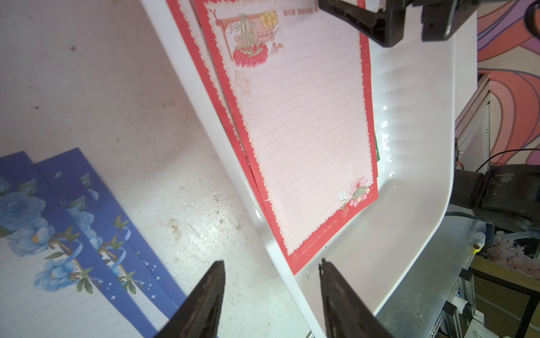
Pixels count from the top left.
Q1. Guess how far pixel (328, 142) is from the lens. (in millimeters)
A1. Around 213 mm

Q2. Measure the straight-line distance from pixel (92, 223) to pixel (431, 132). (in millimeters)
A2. Around 337 mm

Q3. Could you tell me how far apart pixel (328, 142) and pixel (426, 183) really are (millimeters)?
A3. Around 158 mm

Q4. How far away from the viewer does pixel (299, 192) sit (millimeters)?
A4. Around 205 mm

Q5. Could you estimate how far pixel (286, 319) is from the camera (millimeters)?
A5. Around 235 mm

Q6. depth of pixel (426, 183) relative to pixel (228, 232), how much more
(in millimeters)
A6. Around 80 mm

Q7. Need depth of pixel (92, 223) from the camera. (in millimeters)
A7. Around 124 mm

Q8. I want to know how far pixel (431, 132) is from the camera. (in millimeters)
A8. Around 228 mm

